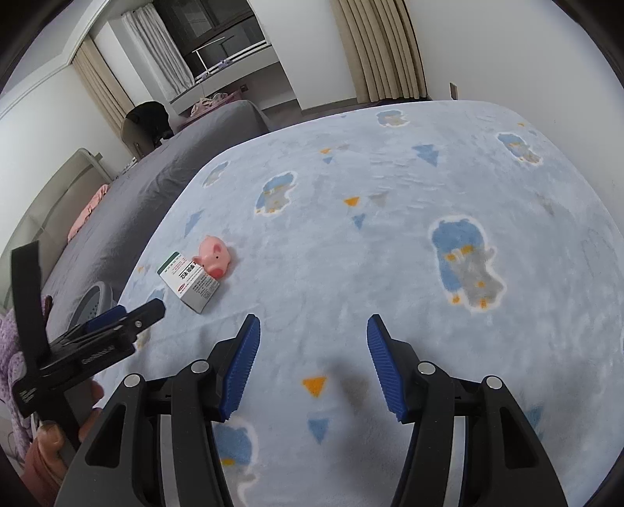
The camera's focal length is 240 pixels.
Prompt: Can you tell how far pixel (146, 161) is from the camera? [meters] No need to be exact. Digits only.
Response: 1.06

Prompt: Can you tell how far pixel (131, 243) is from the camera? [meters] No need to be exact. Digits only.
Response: 0.54

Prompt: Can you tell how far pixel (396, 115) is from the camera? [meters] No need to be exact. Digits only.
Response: 0.34

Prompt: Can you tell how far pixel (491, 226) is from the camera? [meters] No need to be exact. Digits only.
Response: 0.16

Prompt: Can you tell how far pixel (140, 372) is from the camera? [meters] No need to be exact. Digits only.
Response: 0.20

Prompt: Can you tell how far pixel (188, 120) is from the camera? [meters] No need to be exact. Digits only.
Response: 1.89

